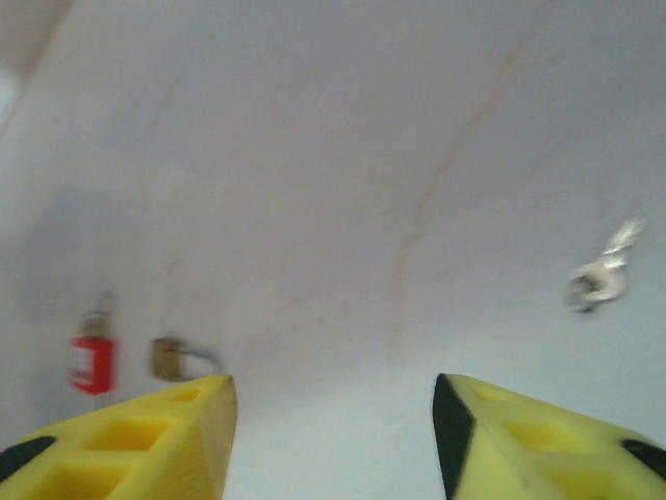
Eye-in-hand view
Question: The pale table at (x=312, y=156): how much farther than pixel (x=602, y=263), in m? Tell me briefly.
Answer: Depth difference is 0.086 m.

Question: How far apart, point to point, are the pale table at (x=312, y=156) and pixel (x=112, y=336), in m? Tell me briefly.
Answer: Approximately 0.264 m.

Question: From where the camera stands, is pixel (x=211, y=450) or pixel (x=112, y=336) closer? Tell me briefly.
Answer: The nearer one is pixel (x=211, y=450).

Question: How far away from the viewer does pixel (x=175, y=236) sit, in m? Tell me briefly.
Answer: About 0.321 m from the camera.

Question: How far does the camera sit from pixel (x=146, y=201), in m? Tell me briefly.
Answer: 0.347 m.

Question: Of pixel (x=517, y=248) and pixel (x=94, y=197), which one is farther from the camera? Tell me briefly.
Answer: Pixel (x=94, y=197) lies farther out.

